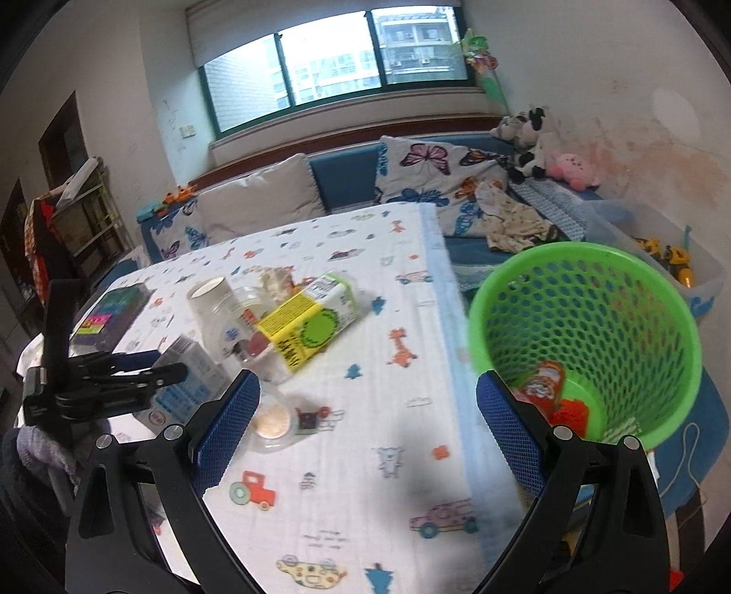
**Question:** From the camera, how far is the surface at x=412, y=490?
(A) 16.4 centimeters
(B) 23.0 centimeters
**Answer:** A

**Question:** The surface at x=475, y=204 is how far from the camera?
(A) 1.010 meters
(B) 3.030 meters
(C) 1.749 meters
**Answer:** A

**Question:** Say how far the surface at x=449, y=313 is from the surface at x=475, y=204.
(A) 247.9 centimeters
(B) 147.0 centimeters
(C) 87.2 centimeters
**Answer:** C

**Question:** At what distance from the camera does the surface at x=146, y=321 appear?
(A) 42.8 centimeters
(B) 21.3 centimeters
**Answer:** A

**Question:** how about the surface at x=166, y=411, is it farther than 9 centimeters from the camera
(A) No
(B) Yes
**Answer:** B

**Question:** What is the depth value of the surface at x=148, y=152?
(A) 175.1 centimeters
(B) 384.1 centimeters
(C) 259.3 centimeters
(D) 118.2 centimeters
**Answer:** D

